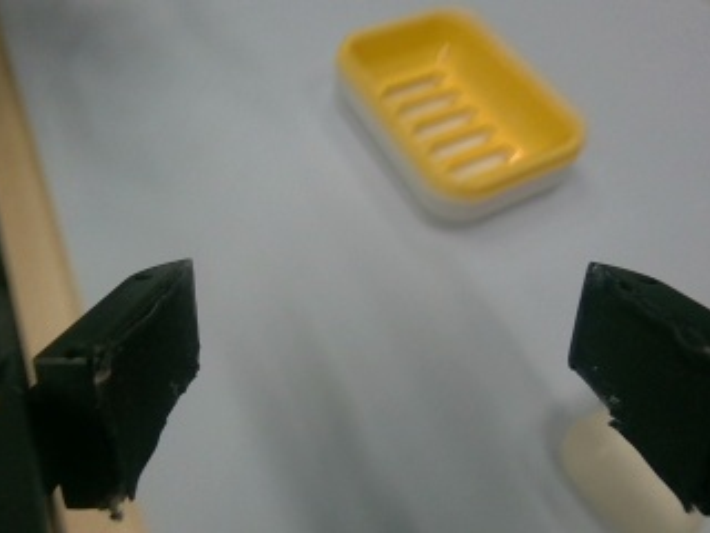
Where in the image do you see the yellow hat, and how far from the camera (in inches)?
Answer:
not in view
